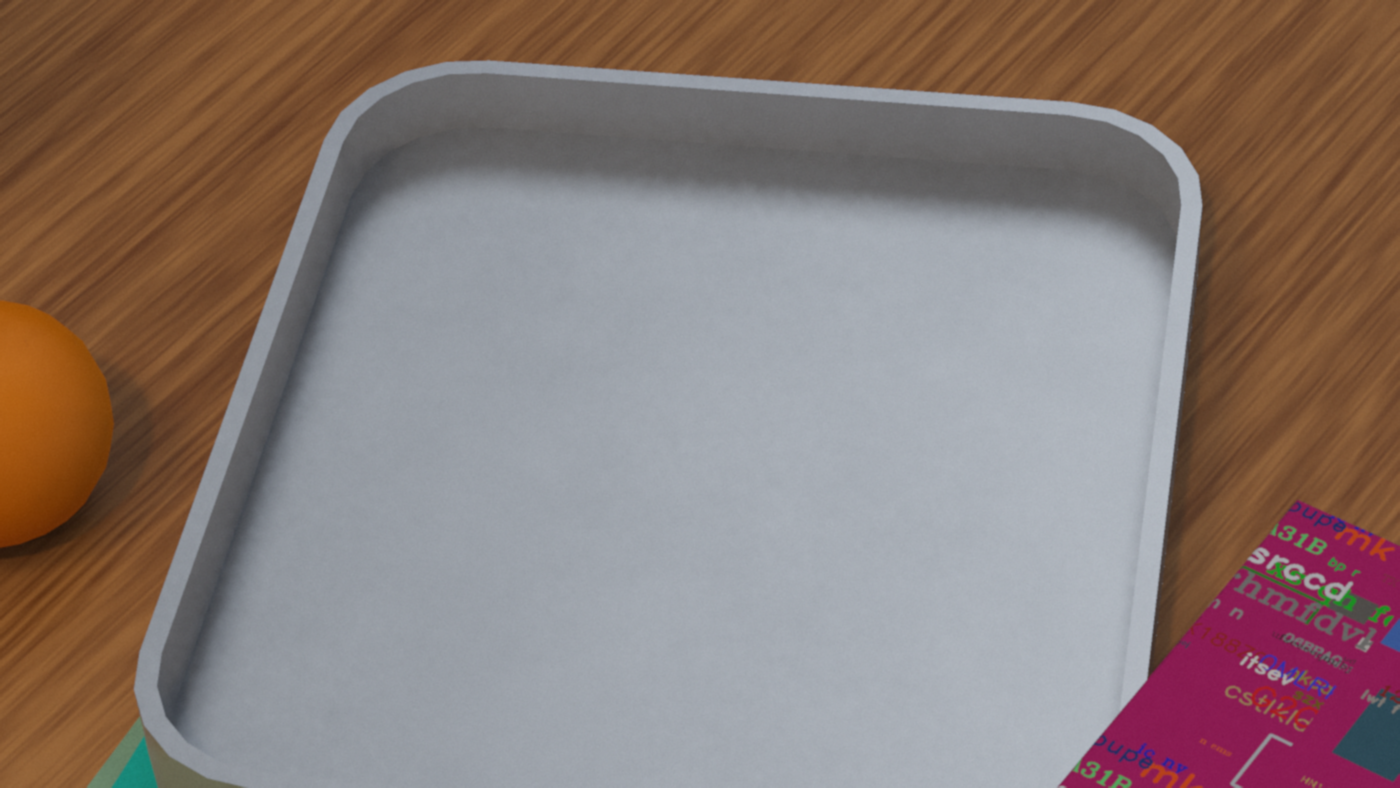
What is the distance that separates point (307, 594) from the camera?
3.032 ft

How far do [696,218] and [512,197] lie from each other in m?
0.049

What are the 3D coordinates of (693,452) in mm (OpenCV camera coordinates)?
(-2, 14, 952)

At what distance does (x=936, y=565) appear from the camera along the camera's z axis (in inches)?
36.27

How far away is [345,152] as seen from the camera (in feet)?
3.333

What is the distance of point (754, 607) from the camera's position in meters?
0.914

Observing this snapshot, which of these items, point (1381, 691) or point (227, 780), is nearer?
point (1381, 691)

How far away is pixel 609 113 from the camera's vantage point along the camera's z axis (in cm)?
103.3

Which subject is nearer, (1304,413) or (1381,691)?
(1381,691)

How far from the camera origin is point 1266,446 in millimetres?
949

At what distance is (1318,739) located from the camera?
2.616 ft

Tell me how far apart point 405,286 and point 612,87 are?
0.079 m

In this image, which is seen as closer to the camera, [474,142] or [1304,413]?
[1304,413]

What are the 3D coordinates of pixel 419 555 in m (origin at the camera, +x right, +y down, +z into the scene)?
(-0.067, 0.038, 0.932)

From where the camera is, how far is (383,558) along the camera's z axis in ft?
3.056

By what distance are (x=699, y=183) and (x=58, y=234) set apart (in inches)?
6.64

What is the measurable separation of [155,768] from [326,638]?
5.5cm
